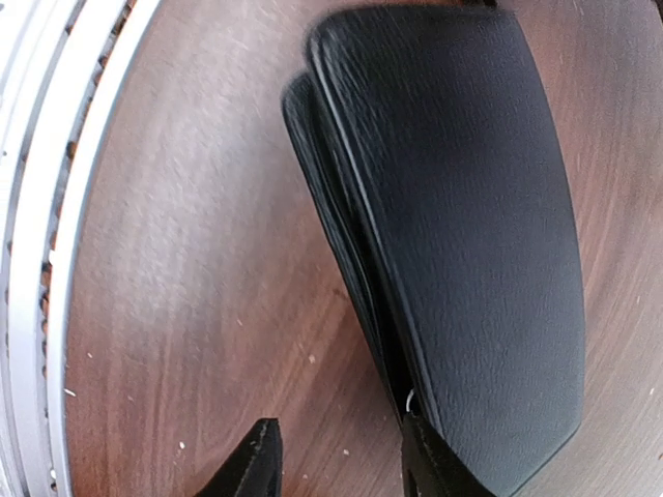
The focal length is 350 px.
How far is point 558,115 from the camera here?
0.476 feet

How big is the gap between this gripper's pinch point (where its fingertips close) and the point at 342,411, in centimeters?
7.1

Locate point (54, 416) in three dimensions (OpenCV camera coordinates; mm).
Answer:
(-165, 99, 142)

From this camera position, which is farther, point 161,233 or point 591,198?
point 591,198

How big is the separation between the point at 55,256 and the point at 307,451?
15.9 centimetres

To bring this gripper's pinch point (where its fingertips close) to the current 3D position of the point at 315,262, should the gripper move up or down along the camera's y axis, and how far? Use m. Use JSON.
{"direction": "up", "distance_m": 0.048}

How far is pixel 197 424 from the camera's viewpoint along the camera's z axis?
151 mm

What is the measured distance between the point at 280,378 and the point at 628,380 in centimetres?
25.1

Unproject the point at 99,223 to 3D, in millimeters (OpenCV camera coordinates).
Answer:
(-104, -10, 130)

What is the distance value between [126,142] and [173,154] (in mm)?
23

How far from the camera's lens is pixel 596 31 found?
0.139 metres

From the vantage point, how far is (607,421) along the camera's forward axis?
192 millimetres

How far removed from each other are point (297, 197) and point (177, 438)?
0.453 ft

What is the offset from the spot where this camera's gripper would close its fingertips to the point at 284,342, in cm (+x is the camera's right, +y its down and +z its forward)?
(-2.4, -1.3, 5.6)

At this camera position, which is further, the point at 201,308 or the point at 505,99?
the point at 201,308

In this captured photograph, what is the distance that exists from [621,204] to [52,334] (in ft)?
1.054

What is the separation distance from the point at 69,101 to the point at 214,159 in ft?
0.263

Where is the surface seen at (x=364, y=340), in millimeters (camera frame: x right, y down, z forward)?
(12, 41, 152)

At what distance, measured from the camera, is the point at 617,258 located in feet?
0.540

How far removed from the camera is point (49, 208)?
12.5 centimetres

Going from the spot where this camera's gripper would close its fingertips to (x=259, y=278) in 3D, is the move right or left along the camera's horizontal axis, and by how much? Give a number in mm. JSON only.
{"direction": "left", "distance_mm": 33}

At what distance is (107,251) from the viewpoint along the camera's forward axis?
0.434ft

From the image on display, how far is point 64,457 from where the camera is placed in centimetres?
14.7

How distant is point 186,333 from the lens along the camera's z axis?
143mm
